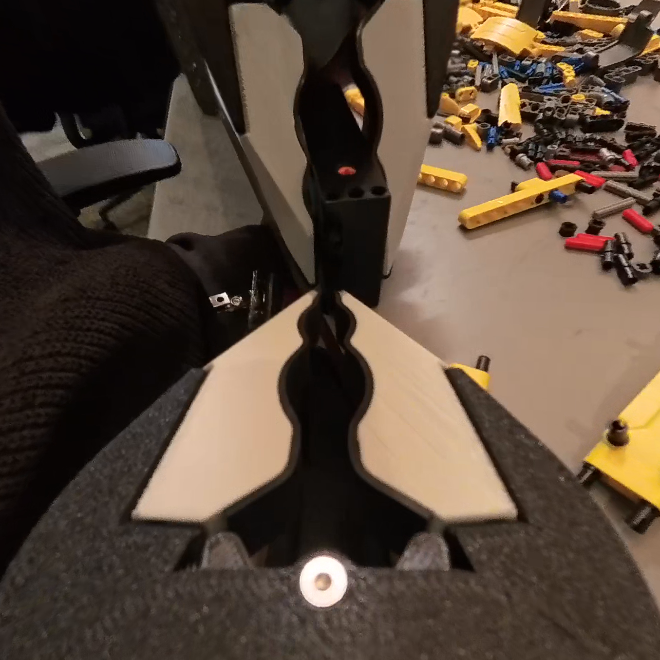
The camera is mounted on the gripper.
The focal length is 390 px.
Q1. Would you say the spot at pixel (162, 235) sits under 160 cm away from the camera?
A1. yes

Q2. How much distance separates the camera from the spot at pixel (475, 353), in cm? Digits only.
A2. 15.9

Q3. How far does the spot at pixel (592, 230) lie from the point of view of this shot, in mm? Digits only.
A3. 190

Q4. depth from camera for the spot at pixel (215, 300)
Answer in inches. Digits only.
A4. 11.1

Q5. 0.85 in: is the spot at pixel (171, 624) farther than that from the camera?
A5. yes

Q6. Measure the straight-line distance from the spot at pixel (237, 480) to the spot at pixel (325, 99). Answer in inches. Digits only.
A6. 6.8

